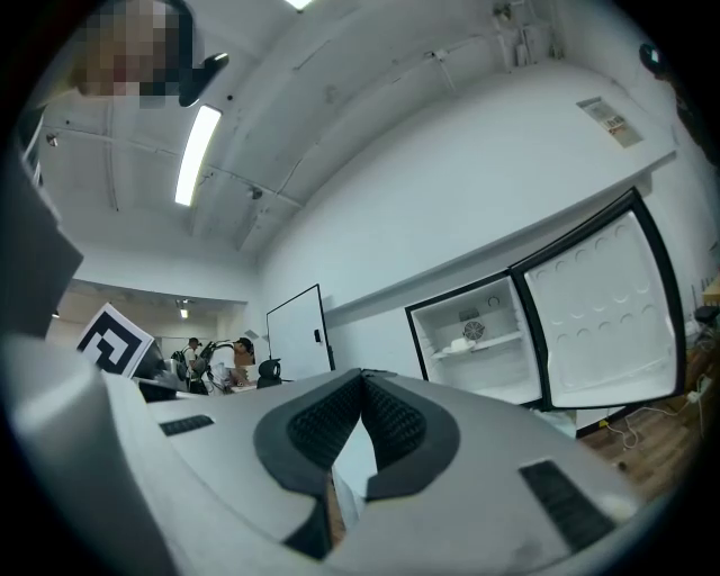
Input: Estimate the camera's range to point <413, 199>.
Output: 123.1 centimeters
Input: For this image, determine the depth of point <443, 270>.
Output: 117.6 centimeters
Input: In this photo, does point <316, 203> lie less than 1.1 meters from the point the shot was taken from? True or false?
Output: false
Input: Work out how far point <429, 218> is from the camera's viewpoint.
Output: 114.2 centimeters
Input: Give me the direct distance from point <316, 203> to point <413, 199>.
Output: 138.3 centimeters
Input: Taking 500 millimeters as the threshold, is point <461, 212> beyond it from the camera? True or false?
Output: true
